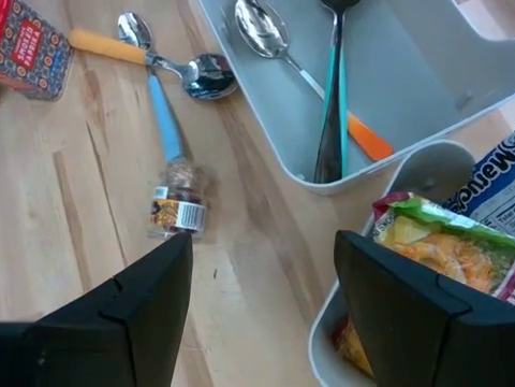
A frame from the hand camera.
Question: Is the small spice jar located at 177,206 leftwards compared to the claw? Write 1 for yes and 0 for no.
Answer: 1

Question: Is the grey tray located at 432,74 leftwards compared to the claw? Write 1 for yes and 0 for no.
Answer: 0

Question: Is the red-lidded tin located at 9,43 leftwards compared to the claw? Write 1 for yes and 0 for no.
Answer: 1

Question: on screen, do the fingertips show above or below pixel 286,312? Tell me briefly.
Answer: In the picture, the fingertips are above pixel 286,312.

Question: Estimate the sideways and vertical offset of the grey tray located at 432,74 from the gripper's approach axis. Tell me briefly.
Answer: Go 0.131 meters to the right and 0.046 meters up.

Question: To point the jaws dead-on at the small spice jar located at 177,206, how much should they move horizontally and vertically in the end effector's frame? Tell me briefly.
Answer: Shift 0.053 meters to the left and 0.041 meters down.

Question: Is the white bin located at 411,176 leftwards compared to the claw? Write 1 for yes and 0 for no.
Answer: 0

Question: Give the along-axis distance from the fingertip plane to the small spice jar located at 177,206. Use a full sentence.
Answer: The approach-axis offset between the TCP and the small spice jar located at 177,206 is 0.130 meters.

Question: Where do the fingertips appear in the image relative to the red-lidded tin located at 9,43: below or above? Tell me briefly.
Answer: In the image, the fingertips are below the red-lidded tin located at 9,43.

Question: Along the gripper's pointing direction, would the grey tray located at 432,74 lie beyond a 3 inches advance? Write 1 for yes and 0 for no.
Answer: 1

